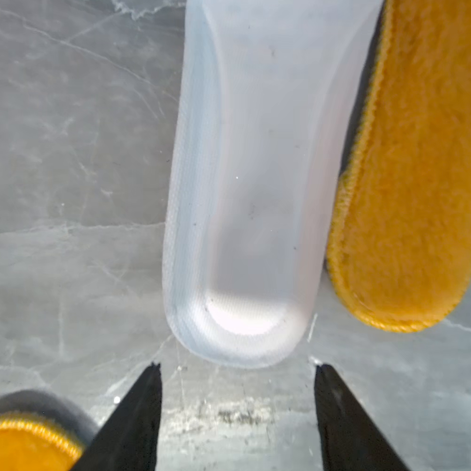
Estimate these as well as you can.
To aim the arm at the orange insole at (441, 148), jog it 0.072 meters to the right and 0.054 meters up.
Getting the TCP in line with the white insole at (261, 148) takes 0.008 meters to the right and 0.050 meters up.
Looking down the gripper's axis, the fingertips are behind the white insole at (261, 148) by 0.061 meters.
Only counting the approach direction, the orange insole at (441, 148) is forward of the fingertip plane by 0.048 meters.
